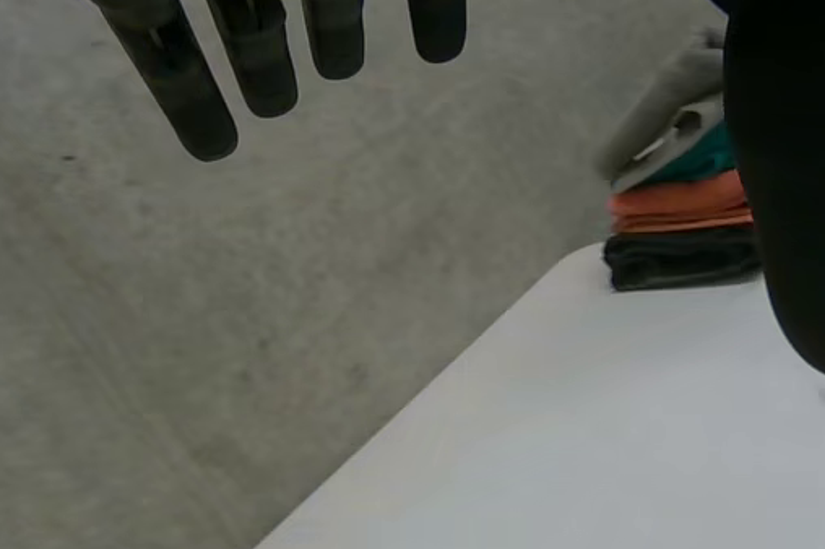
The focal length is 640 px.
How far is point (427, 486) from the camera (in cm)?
58.7
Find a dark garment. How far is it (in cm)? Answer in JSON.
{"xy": [691, 259], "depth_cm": 65.6}
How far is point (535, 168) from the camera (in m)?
1.02
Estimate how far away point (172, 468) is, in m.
0.63
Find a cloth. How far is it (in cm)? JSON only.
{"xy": [712, 202], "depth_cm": 64.0}
